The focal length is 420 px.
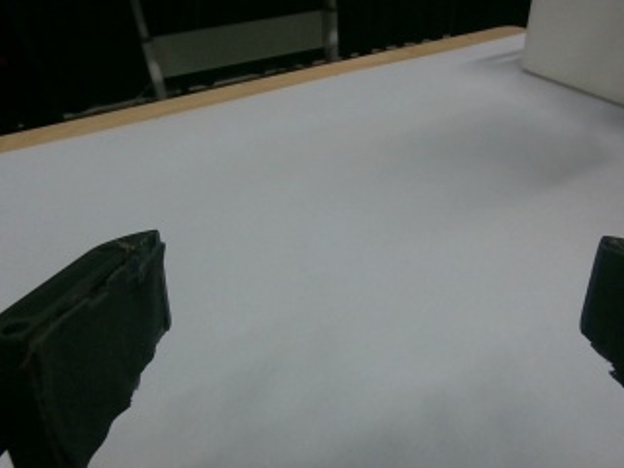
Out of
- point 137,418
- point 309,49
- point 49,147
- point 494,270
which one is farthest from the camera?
point 309,49

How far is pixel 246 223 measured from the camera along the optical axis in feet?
0.881

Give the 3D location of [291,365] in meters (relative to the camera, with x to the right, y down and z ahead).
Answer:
(-0.009, 0.058, 0.186)

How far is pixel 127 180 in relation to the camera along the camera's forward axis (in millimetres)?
316

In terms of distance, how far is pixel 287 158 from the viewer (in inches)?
12.99

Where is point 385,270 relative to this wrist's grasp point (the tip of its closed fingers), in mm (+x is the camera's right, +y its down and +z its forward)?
(23, 13, 117)

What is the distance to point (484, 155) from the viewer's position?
0.321 m

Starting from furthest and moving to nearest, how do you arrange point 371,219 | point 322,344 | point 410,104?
point 410,104 > point 371,219 > point 322,344

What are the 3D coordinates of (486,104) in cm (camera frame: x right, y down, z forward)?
(16.7, -12.4, 39.5)

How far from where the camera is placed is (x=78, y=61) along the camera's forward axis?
1.560m

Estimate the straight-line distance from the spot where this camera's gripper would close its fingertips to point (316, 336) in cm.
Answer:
9.6

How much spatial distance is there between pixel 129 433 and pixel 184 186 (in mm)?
180

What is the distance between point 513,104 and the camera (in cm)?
39.2

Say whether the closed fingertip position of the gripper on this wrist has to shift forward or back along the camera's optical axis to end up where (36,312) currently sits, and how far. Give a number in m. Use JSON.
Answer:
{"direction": "back", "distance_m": 0.050}

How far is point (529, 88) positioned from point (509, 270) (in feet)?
0.934

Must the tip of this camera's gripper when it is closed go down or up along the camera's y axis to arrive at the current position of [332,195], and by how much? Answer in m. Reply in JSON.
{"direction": "up", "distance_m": 0.032}

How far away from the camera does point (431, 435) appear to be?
158mm

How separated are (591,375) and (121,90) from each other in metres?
1.841

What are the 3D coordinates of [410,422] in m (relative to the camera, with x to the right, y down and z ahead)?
(0.039, 0.074, 0.163)

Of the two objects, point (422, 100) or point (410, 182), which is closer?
point (410, 182)

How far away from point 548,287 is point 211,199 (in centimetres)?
21.2

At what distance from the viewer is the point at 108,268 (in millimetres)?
76

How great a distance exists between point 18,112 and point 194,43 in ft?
2.282

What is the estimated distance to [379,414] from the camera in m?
0.166

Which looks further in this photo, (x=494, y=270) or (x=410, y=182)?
(x=410, y=182)

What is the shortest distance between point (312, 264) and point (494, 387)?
4.30 inches

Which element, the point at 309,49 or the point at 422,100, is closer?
the point at 422,100
